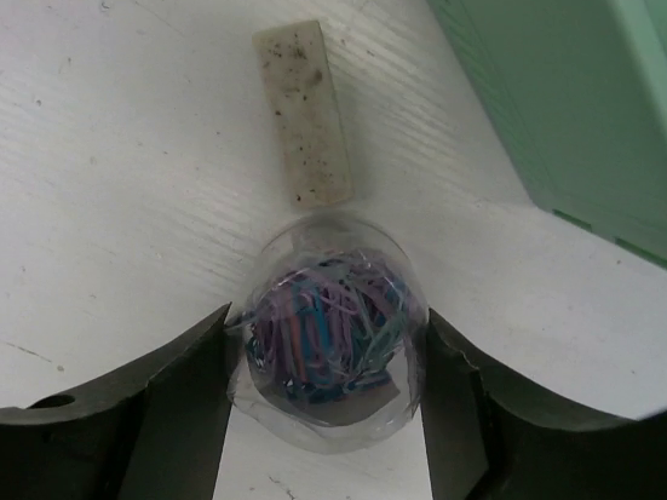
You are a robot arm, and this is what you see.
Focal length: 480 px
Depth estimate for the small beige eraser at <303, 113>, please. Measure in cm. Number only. 14.5
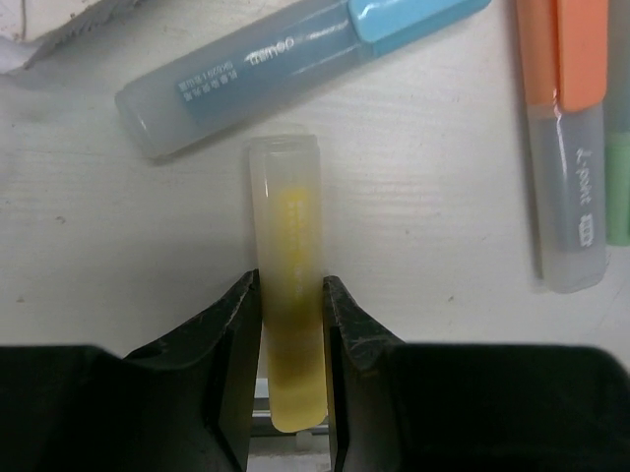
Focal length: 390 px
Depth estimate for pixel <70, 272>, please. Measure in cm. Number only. 14.3
